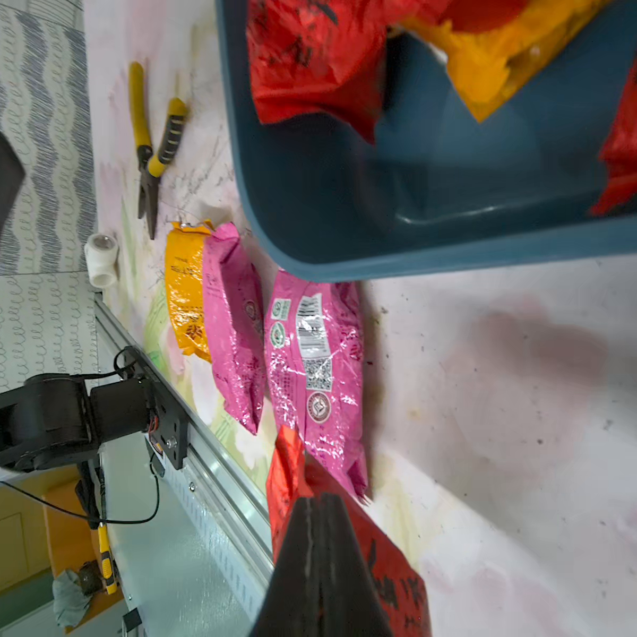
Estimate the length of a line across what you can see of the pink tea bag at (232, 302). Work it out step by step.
Actual size ≈ 12.7 cm
Edge pixels: (229, 223), (237, 420)
Size in pixels = √((237 - 229)² + (420 - 223)²) = 197 px
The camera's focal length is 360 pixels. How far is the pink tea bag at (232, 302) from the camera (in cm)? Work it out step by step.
Distance = focal length × actual size / size in pixels = 360 × 12.7 / 197 = 23.2 cm
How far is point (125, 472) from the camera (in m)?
0.62
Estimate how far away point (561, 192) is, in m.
0.12
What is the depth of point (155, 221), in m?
0.39
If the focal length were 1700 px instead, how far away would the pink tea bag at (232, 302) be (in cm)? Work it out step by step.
Distance = focal length × actual size / size in pixels = 1700 × 12.7 / 197 = 109.6 cm
